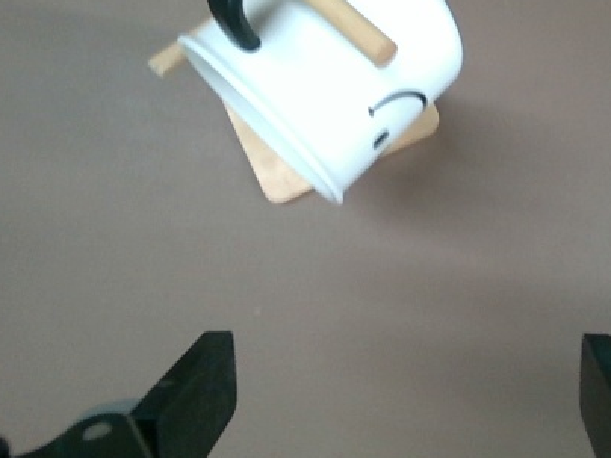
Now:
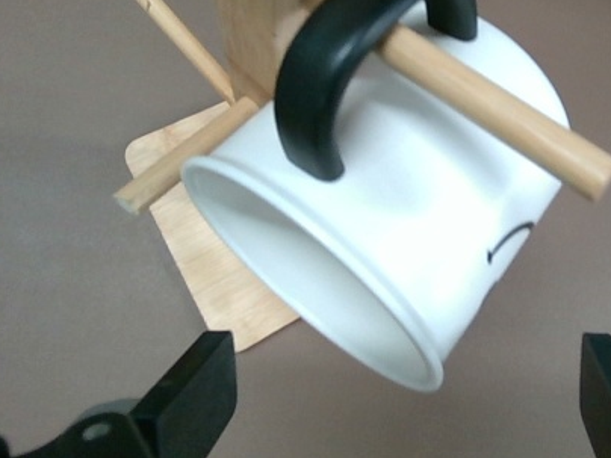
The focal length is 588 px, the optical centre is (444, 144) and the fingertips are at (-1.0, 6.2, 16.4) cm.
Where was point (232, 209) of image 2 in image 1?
[212, 75]
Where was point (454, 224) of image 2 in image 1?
[338, 85]
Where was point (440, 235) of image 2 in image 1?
[327, 92]
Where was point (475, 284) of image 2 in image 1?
[363, 134]
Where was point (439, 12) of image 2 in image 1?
out of view
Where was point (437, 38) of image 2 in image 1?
out of view
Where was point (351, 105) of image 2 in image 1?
out of view
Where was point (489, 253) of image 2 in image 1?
[370, 109]
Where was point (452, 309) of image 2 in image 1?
[346, 152]
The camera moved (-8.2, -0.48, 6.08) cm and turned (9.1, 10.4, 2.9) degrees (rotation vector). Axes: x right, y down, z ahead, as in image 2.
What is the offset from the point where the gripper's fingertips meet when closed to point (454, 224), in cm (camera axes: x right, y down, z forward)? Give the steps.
Match in image 1: (338, 85)
Lens distortion: small
Without the rotation = (338, 85) rotated by (-9.1, -10.4, -2.9) degrees = (222, 187)
Shift in x = 222 - 454 = -232 px
Pixels from centre = 222 - 444 = -222 px
Depth = (focal length * move right - pixels from centre * move ahead) / shift = (588 * (-8.2) - (-222) * 6.08) / (-232) = (-4821.6 - (-1349.76)) / (-232) = -3471.84 / (-232) = 15.0 cm
Right of the camera = (x - centre x) * depth / focal length = (454 - 444) * 15.0 / 588 = 0.3 cm
Down from the camera = (y - centre y) * depth / focal length = (224 - 144) * 15.0 / 588 = 2.0 cm
From the fingertips = (right, down, depth) - fingertips = (0.3, 2.0, 15.0) - (-1.0, 6.2, 16.4) = (1.3, -4.2, -1.4) cm
Between the fingers? no
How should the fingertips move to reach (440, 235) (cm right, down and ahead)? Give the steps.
Match in image 1: (327, 92)
Lens distortion: small
Without the rotation = (327, 92) rotated by (-9.1, -10.4, -2.9) degrees = (210, 195)
Shift in x = 210 - 440 = -230 px
Pixels from centre = 210 - 444 = -234 px
Depth = (focal length * move right - pixels from centre * move ahead) / shift = (588 * (-8.2) - (-234) * 6.08) / (-230) = (-4821.6 - (-1422.72)) / (-230) = -3398.88 / (-230) = 14.8 cm
Right of the camera = (x - centre x) * depth / focal length = (440 - 444) * 14.8 / 588 = -0.1 cm
Down from the camera = (y - centre y) * depth / focal length = (235 - 144) * 14.8 / 588 = 2.3 cm
From the fingertips = (right, down, depth) - fingertips = (-0.1, 2.3, 14.8) - (-1.0, 6.2, 16.4) = (0.9, -3.9, -1.6) cm
Between the fingers? no
